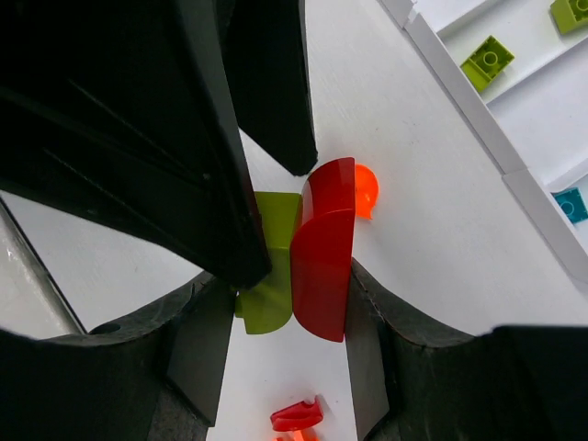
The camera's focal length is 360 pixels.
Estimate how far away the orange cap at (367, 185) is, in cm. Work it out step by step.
Actual span ≈ 4.8 cm
Edges: (367, 167), (367, 218)
Span in pixels = 218 − 167 = 51 px
Distance = focal length × actual span ÷ span in pixels = 360 × 4.8 ÷ 51 = 33.9 cm
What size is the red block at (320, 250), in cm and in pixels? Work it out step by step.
Actual span ≈ 6.7 cm
Edges: (314, 334), (328, 162)
Span in pixels = √((328 − 314)² + (334 − 162)²) = 173 px
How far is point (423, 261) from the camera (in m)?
0.357
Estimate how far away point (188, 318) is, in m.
0.086
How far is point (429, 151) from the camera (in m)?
0.361
